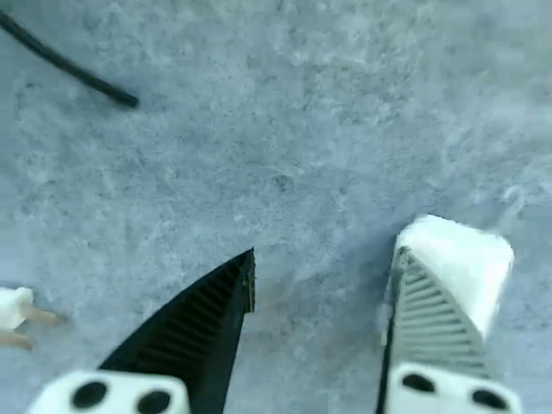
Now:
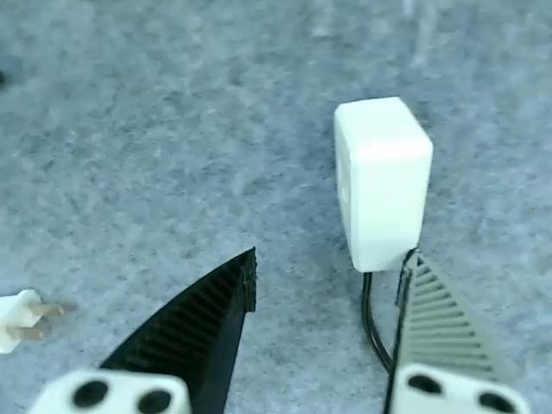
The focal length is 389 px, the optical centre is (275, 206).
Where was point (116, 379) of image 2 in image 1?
on the gripper
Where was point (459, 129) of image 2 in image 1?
hidden
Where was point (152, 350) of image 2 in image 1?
on the gripper
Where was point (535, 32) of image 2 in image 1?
out of view
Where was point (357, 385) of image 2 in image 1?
out of view
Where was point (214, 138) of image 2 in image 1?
[280, 214]
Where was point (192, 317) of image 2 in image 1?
on the gripper
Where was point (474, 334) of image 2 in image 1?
on the gripper
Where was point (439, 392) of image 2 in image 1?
on the gripper
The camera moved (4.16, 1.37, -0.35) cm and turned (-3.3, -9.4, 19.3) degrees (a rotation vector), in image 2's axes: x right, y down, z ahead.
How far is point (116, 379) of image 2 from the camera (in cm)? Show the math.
In image 1: it moves with the camera, so can't triangulate
Depth by eye ≈ 7.4 cm
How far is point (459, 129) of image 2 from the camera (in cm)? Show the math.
In image 1: hidden, so can't triangulate
Depth by eye ≈ 12.7 cm
